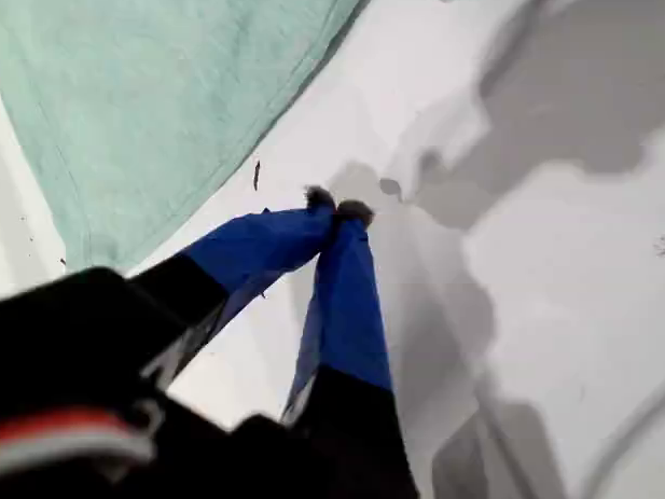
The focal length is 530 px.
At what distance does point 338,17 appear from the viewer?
0.586 ft

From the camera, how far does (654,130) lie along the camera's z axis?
12.6 cm

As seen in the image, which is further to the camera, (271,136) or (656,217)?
(271,136)

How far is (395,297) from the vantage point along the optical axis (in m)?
0.180

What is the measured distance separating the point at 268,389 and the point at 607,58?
6.77 inches

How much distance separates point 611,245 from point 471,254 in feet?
0.122

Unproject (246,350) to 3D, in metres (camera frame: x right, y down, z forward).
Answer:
(-0.038, 0.044, 0.231)

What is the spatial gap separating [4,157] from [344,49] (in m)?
0.237

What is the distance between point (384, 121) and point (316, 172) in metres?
0.035

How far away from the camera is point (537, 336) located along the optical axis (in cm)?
15.0

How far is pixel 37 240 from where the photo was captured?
0.999 feet

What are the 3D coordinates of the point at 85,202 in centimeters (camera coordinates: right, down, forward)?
(-12.8, -2.5, 27.4)

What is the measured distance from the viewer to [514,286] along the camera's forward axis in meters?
0.152

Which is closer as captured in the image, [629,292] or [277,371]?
[629,292]

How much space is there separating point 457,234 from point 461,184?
15 mm

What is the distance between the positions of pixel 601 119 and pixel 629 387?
0.069m

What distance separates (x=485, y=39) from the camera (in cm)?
14.6

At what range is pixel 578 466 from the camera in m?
0.149

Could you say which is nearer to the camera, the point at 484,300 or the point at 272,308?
the point at 484,300

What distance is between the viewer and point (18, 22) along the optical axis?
0.904 feet

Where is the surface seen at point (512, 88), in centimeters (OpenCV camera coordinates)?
(4.8, -4.3, 14.4)
